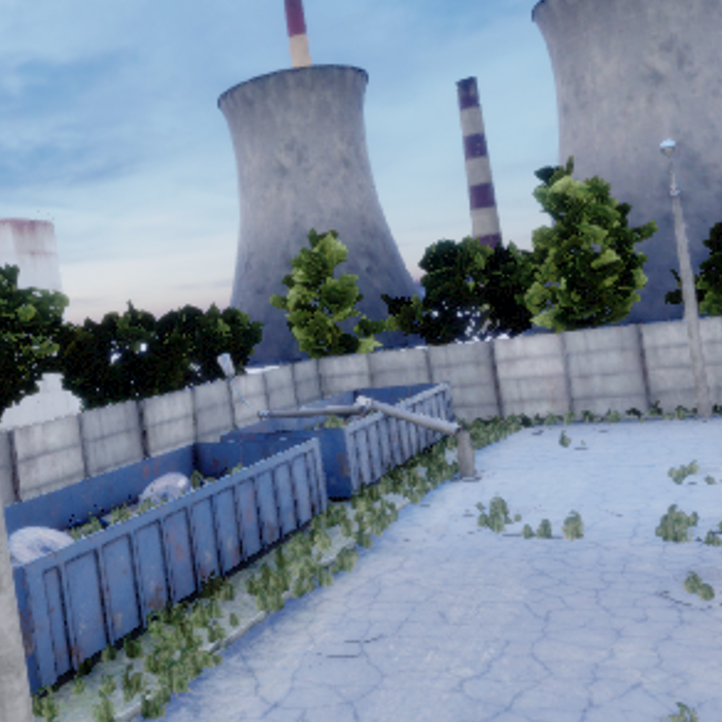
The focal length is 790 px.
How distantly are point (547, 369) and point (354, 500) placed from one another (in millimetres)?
15557

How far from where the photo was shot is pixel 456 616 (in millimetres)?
15057

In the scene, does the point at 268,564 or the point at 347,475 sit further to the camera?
the point at 347,475

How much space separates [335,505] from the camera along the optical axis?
2450 cm

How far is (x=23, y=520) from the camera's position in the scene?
1755 centimetres

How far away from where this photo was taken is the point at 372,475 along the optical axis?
1033 inches

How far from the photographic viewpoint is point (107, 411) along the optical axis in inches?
975

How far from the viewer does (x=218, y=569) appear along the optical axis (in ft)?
57.6

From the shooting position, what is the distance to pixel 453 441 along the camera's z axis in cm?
3266

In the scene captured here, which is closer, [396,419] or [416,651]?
[416,651]

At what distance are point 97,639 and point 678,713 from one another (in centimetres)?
895

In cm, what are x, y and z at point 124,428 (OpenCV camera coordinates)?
(-798, 231, 2554)

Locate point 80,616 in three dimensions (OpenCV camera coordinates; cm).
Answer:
(-495, 451, 1329)

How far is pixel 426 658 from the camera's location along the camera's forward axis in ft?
43.8

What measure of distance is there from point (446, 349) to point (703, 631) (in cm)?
2450

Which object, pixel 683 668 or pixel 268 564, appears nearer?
pixel 683 668

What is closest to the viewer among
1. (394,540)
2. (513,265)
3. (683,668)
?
(683,668)

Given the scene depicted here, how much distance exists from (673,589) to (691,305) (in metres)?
19.8

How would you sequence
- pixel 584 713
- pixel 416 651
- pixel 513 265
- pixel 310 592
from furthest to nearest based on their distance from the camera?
1. pixel 513 265
2. pixel 310 592
3. pixel 416 651
4. pixel 584 713

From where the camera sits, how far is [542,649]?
13.5 meters

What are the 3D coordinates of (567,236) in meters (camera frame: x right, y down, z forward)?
(8.67, -5.56, 37.57)

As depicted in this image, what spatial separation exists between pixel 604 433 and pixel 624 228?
929cm

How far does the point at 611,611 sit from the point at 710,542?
4255 mm
